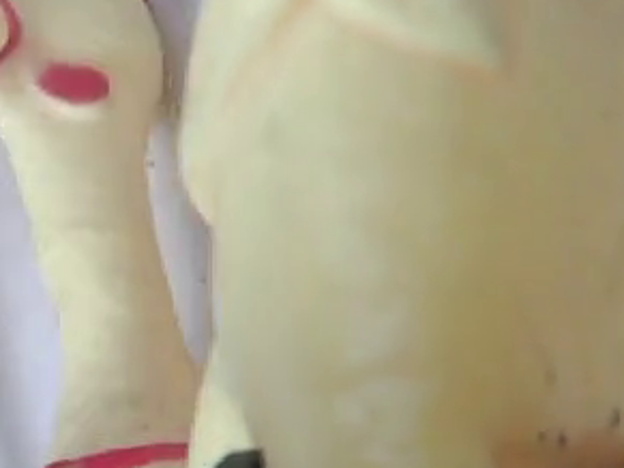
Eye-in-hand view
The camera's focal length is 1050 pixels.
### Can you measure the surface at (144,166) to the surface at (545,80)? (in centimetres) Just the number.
16.8

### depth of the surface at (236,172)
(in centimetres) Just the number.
11.7

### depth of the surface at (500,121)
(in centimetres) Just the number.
11.3

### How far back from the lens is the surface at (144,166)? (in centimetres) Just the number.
27.1

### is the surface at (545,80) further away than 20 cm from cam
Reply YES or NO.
NO

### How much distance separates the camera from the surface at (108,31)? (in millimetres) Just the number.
271

